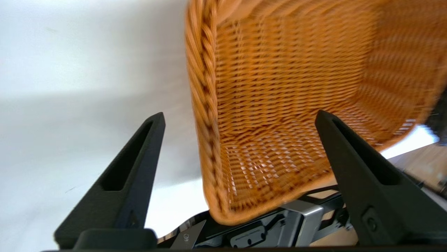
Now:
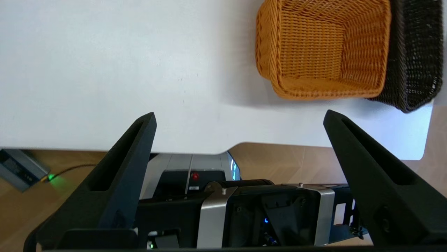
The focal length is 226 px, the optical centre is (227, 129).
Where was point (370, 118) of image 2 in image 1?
hidden
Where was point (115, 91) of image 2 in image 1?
out of view
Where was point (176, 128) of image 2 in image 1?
hidden
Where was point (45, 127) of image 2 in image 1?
out of view
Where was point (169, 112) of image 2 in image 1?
hidden
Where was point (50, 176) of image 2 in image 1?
hidden
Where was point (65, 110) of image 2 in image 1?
out of view
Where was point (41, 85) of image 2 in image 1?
out of view
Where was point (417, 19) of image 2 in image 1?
out of view
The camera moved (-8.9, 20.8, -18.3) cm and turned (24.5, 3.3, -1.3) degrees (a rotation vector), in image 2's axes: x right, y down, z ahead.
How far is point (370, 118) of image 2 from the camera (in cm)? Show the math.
In image 1: hidden, so can't triangulate
Depth by eye ≈ 60.6 cm
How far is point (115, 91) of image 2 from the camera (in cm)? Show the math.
In image 1: out of view, so can't triangulate
Depth by eye ≈ 30.4 cm
